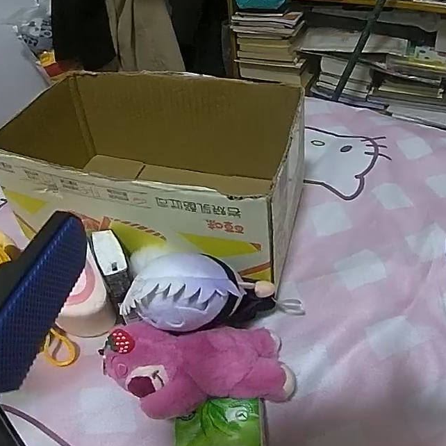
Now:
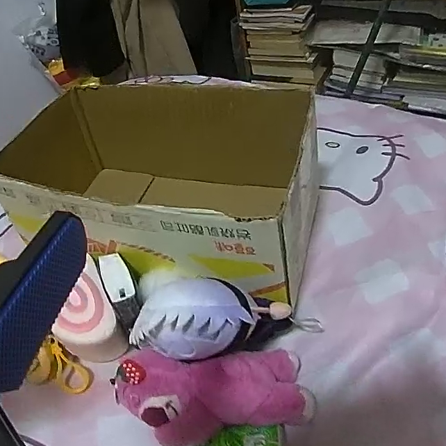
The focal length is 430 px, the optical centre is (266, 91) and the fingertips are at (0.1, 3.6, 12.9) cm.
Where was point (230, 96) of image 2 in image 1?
[223, 87]
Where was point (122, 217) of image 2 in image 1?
[119, 192]
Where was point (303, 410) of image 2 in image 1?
[284, 385]
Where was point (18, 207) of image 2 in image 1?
[15, 182]
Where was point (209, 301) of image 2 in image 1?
[199, 273]
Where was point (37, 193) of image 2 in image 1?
[36, 168]
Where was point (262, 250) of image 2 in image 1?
[251, 229]
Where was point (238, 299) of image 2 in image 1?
[226, 274]
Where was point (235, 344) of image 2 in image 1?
[221, 319]
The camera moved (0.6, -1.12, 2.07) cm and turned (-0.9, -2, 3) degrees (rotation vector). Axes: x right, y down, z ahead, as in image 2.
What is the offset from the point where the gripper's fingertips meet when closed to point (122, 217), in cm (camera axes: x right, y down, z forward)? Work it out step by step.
Same point in image 1: (119, 192)
Lens distortion: too large to triangulate
Depth: about 25.3 cm
Right of the camera: about -9.1 cm
Down from the camera: about 7.9 cm
From the fingertips = (right, down, depth) - fingertips = (-9.1, 7.9, 25.3) - (0.1, 3.6, 12.9) = (-9.2, 4.3, 12.4) cm
Between the fingers? no
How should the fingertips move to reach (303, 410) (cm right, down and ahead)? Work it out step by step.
Same point in image 1: (284, 385)
Lens distortion: too large to triangulate
Depth: about 19.4 cm
Right of the camera: about 2.1 cm
Down from the camera: about 18.1 cm
From the fingertips = (right, down, depth) - fingertips = (2.1, 18.1, 19.4) - (0.1, 3.6, 12.9) = (2.0, 14.5, 6.5) cm
Between the fingers? no
